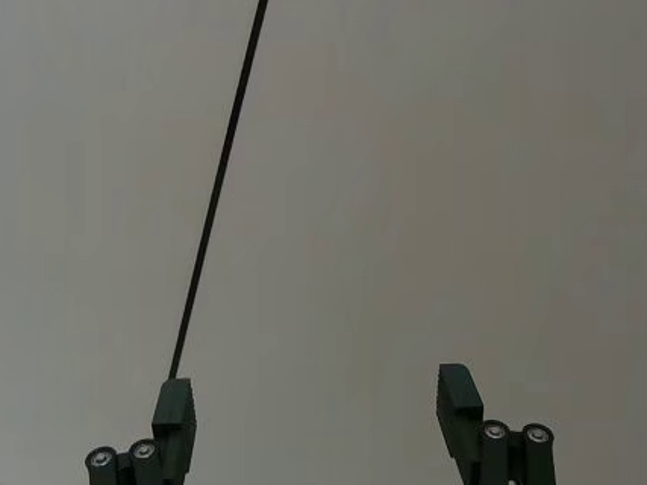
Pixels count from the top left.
**Question:** Is it the point at (237,28) or the point at (529,326) that's closer to the camera? Answer in a sentence.
**Answer:** The closer one is the point at (237,28).

**Question:** how far behind the point at (629,55), depth-wise, is the point at (144,375)? Answer in a sentence.
**Answer:** The point at (144,375) sits 2.3 inches further back.

**Question:** The point at (381,447) and the point at (378,46): which is further from the camera? Answer in a sentence.
**Answer:** The point at (381,447), it's more distant.

**Question:** Between the point at (381,447) and the point at (629,55), how far is it? Tell me briefly.
**Answer:** approx 9.5 inches

**Question:** Estimate how far from the lens the point at (415,75) is. Tell me briefly.
**Answer:** Somewhere near 10.5 inches.

**Question:** how far is it the point at (415,75) to the point at (378,46)
Tell me briefly.
**Answer:** Close to 0.8 inches.

**Question:** Give an estimate of the distance between the point at (237,28) and the point at (144,375). Tell me briefly.
**Answer:** About 7.4 inches, straight-line.

